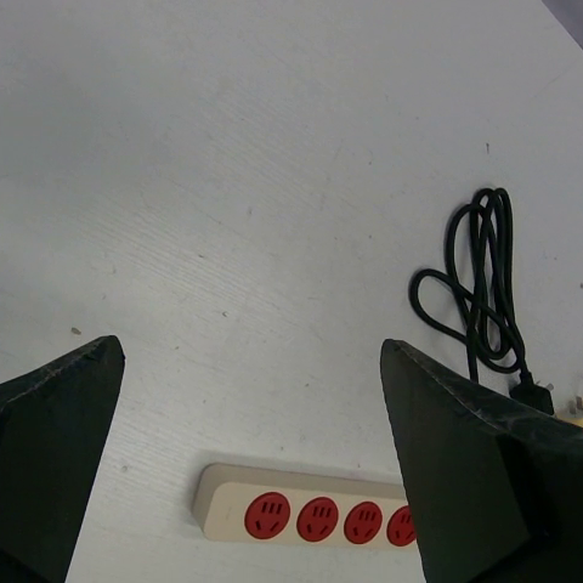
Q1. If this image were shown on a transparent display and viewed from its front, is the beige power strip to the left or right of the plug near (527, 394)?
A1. Left

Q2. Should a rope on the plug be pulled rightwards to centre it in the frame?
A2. No

